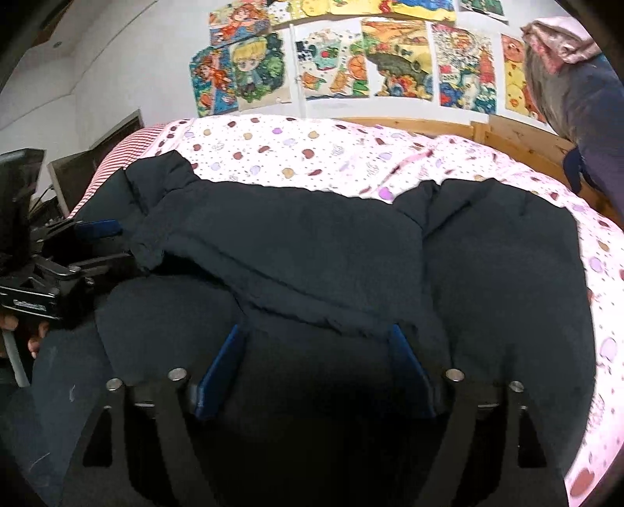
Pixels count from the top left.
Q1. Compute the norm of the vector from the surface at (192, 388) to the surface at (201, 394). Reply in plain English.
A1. The distance separating the surface at (192, 388) and the surface at (201, 394) is roughly 0.4 centimetres.

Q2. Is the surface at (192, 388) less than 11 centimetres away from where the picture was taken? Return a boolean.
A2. true

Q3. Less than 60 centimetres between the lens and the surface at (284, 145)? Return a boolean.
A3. true

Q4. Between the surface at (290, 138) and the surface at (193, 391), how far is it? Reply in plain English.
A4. The distance of the surface at (193, 391) from the surface at (290, 138) is about 40.9 centimetres.

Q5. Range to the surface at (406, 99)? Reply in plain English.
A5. The surface at (406, 99) appears at a camera distance of 72.7 centimetres.

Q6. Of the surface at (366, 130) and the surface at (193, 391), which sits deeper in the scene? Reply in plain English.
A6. Out of the surface at (366, 130) and the surface at (193, 391), the one further from the camera is the surface at (366, 130).

